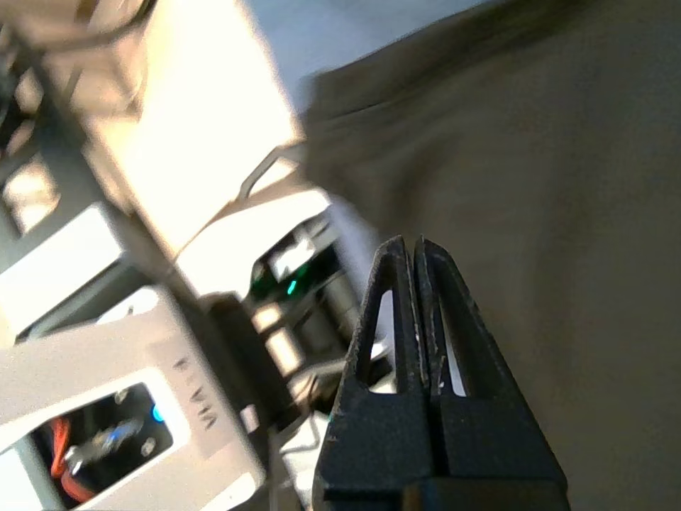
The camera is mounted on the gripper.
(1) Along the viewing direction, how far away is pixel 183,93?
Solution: The camera is 1.527 m from pixel 183,93.
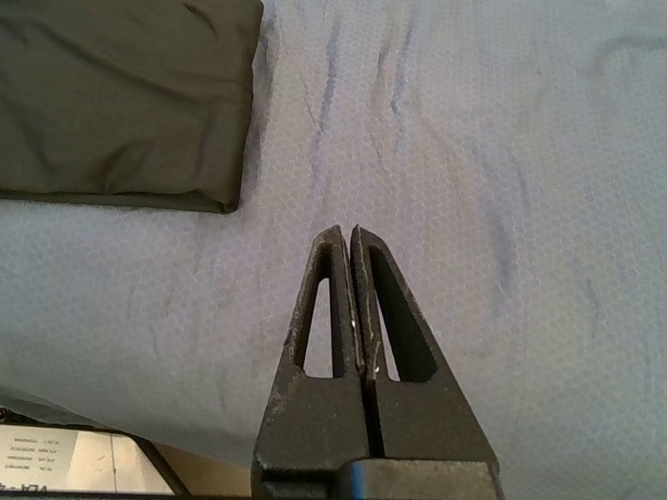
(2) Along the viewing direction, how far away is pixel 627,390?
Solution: The camera is 0.296 m from pixel 627,390.
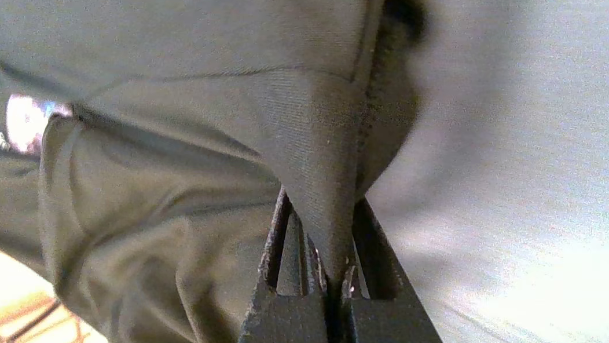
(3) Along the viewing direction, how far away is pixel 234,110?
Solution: The camera is 0.151 m from pixel 234,110.
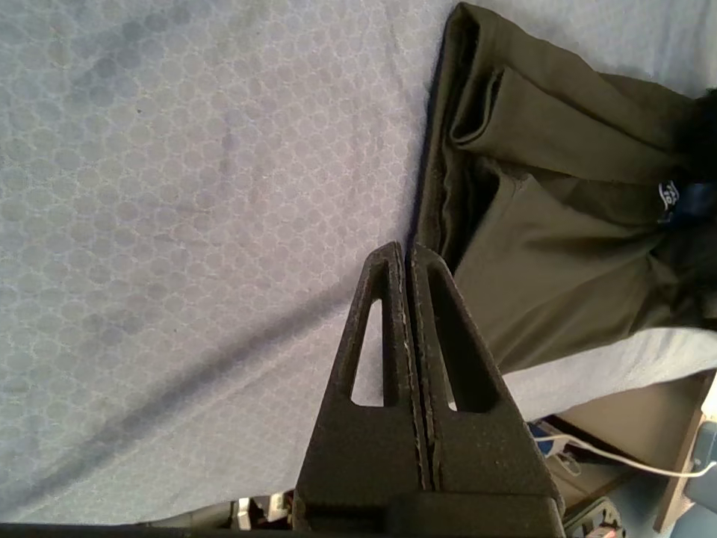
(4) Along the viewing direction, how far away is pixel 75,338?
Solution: The camera is 0.172 m from pixel 75,338.
